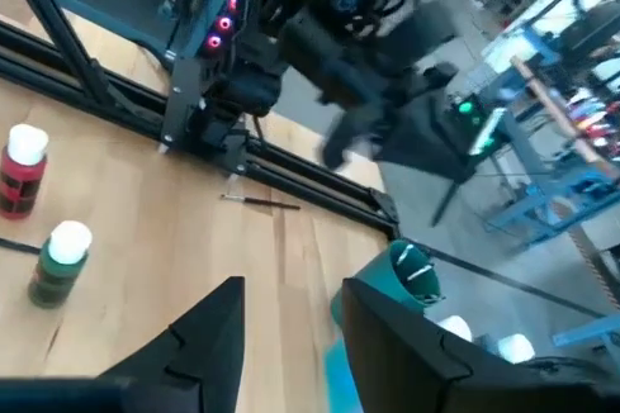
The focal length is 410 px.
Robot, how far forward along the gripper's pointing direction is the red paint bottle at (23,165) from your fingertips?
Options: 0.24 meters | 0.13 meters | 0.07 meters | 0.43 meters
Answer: 0.24 meters
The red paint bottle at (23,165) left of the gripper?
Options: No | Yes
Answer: Yes
